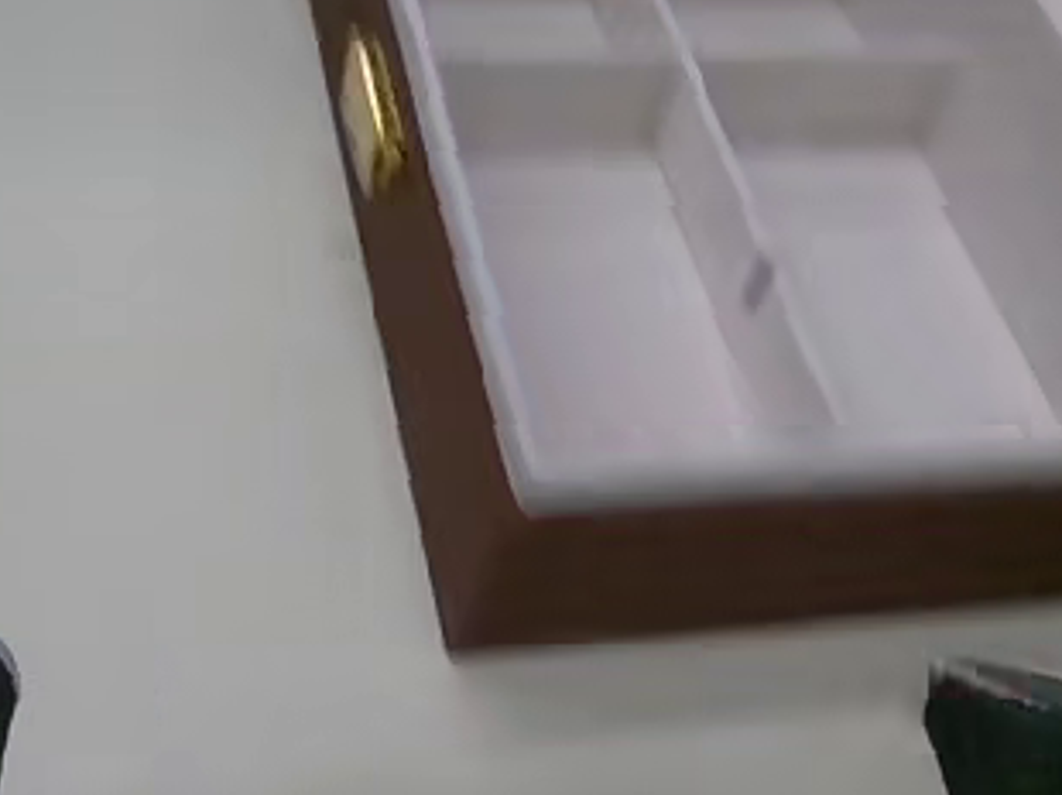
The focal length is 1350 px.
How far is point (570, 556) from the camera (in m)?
0.244
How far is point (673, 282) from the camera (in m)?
0.312
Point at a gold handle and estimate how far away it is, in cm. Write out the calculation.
Position in the image: (368, 107)
Edge pixels: (350, 33), (390, 189)
Size in pixels = √((390 − 350)² + (189 − 33)²) = 161 px
Physical size ≈ 3.6 cm
Distance from the camera = focal length × physical size ÷ size in pixels = 1350 × 3.6 ÷ 161 = 30.2 cm
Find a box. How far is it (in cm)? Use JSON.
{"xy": [902, 203], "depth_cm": 33.6}
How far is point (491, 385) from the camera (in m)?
0.230
